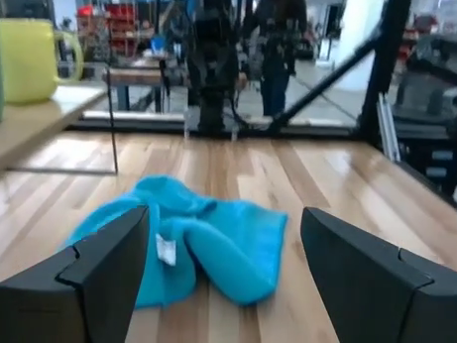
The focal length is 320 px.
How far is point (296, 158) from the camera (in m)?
0.640
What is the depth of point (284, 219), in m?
0.428
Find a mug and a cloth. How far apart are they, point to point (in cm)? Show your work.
Mug: at (27, 36), depth ≈ 35.3 cm
Cloth: at (241, 227), depth ≈ 40.2 cm
Gap in the image plane ≈ 32.8 cm
Depth gap = 40.2 − 35.3 = 4.9 cm
Straight-line distance = √(gap in the image plane² + depth gap²) = √(32.8² + 4.9²) = 33.2 cm
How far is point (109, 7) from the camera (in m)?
4.798
